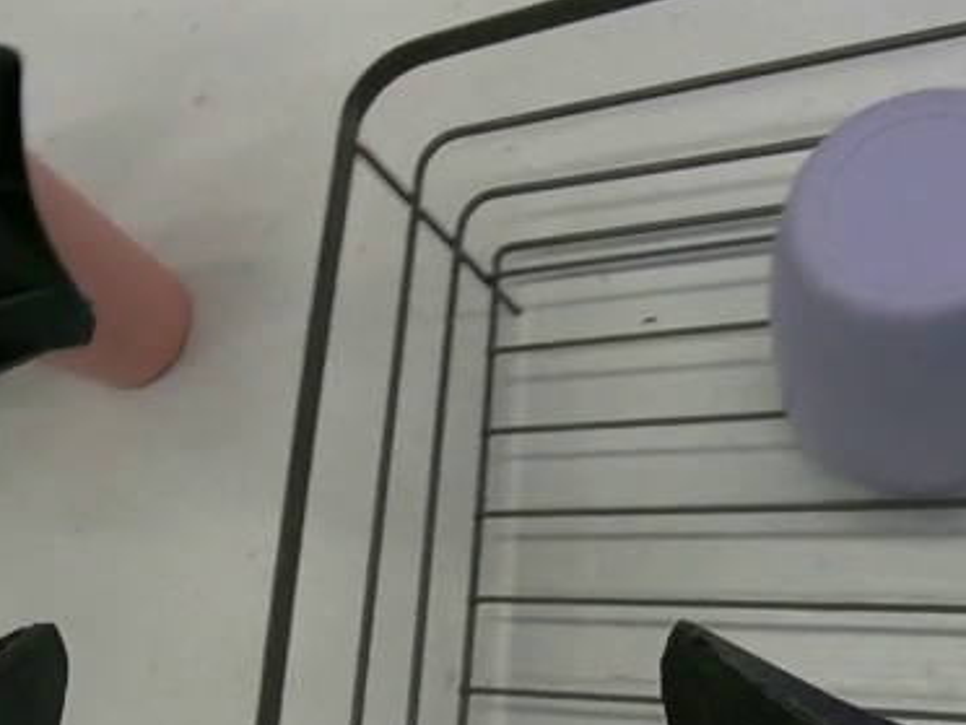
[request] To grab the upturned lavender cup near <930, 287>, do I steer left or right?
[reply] right
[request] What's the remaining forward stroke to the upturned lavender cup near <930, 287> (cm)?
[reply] 8.1
